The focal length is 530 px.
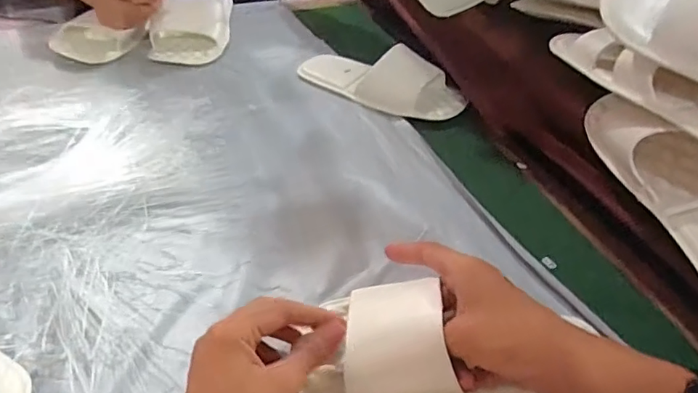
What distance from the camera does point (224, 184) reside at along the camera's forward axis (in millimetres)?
539

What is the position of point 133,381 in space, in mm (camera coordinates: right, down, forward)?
(-155, 132, 382)

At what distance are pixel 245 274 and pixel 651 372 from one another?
0.307m

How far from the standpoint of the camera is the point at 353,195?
1.789ft

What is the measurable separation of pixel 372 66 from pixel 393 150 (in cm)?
15.0

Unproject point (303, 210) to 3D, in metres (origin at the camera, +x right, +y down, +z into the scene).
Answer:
(-0.044, 0.014, 0.524)

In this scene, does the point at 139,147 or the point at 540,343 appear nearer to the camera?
the point at 540,343

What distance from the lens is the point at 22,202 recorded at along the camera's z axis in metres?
0.499

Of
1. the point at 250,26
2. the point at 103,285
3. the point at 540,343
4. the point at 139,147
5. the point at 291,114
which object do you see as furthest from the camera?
the point at 250,26

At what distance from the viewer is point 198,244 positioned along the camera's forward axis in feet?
1.589

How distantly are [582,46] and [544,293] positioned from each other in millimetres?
223

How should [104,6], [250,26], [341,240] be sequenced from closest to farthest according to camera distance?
[341,240] → [104,6] → [250,26]

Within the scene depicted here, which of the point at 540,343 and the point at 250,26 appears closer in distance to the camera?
the point at 540,343

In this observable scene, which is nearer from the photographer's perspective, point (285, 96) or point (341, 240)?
point (341, 240)

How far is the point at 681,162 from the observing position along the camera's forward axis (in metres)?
0.430

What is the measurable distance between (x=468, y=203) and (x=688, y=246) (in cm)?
19.4

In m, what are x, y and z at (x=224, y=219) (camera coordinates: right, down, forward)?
(-0.118, 0.021, 0.508)

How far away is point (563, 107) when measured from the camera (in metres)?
0.530

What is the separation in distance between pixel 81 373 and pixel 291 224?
0.211 meters

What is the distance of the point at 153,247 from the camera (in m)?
0.477

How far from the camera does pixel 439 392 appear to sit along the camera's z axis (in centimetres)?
35.9

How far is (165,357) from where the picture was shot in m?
0.397

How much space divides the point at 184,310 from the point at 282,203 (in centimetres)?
14.6
